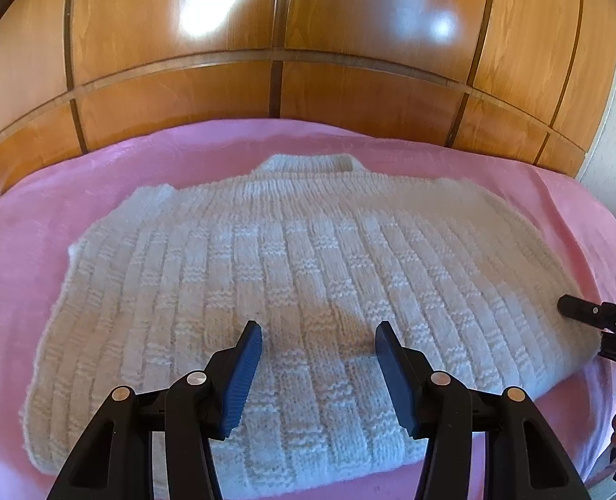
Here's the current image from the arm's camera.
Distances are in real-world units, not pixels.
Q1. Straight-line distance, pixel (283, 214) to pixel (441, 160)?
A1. around 34.6 cm

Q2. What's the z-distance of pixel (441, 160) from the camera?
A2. around 40.8 cm

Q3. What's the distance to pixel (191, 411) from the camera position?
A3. around 6.1 cm

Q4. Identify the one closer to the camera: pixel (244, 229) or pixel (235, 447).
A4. pixel (235, 447)

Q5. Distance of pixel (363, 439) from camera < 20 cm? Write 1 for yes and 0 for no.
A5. 1

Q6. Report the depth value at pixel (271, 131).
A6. around 39.4 cm

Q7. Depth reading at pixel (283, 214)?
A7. around 20.8 cm

